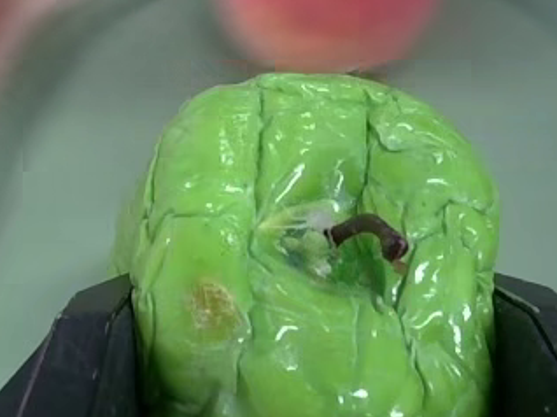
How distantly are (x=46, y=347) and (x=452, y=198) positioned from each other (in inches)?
2.12

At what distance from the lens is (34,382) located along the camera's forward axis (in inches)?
2.72

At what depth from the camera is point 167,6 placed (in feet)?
0.771

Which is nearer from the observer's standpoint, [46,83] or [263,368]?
[263,368]

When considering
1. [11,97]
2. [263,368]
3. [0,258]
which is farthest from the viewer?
[11,97]

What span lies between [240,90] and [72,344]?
47 millimetres

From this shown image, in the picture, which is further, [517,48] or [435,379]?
[517,48]

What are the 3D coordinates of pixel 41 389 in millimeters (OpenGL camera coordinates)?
(-24, -18, -68)

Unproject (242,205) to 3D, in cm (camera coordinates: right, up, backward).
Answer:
(-0.5, 0.0, -8.6)

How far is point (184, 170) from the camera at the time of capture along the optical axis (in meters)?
0.091

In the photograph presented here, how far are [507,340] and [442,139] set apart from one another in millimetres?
30

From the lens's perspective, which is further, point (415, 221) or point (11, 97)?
point (11, 97)

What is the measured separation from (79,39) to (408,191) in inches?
6.54

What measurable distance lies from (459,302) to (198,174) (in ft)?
0.119

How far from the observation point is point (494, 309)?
0.089 meters

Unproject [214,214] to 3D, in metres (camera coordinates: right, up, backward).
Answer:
(-0.008, -0.001, -0.085)

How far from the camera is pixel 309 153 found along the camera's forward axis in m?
0.093

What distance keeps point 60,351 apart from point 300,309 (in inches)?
1.05

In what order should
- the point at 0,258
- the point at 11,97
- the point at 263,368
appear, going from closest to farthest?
the point at 263,368, the point at 0,258, the point at 11,97

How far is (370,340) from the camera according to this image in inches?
2.99

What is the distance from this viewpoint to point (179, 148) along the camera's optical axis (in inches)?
3.78

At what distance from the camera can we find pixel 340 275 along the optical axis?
0.270 ft

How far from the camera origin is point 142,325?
84mm
